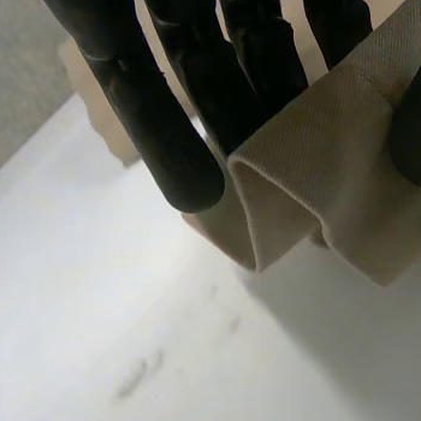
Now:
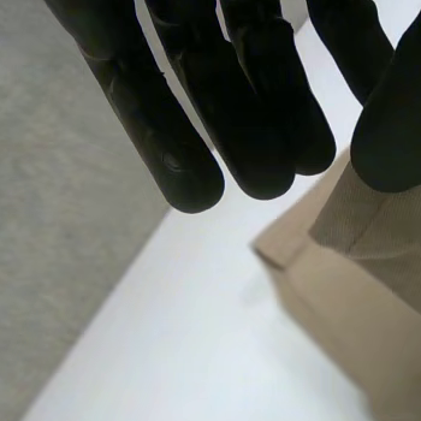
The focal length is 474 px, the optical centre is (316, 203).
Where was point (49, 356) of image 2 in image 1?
[24, 121]
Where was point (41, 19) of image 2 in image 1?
out of view
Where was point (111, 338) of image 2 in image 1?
[81, 108]
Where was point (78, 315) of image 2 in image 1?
[59, 86]
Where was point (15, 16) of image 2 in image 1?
out of view
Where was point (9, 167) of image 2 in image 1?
out of view
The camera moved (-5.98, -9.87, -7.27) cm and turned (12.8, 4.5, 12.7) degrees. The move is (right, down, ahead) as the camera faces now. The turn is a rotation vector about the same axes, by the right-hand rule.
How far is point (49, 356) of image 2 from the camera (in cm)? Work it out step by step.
In image 1: (24, 121)
Lens distortion: small
With the camera's turn undone = (24, 121) rotated by (-12.8, -4.5, -12.7) degrees = (-30, 299)
Disparity in x = -30 − 49 = -79 px
Pixels from centre = -30 − 316 = -346 px
Depth = (focal length × move right − pixels from centre × move ahead) / disparity = (474 × (-5.98) − (-346) × (-7.27)) / (-79) = (-2834.52 − 2515.42) / (-79) = -5349.94 / (-79) = 67.7 cm
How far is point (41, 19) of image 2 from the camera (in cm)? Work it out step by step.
In image 1: out of view, so can't triangulate
Depth by eye ≈ 62.7 cm
